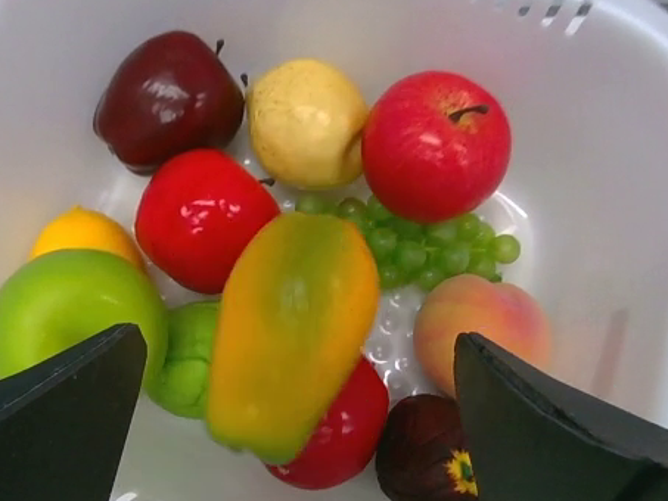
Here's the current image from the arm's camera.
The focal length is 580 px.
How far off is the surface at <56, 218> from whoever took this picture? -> around 32.9 centimetres
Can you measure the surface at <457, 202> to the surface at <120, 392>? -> around 22.1 centimetres
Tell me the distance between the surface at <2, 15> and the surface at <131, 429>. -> around 21.1 centimetres
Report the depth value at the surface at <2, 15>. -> around 26.6 centimetres
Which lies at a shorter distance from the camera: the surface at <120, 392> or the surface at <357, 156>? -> the surface at <120, 392>
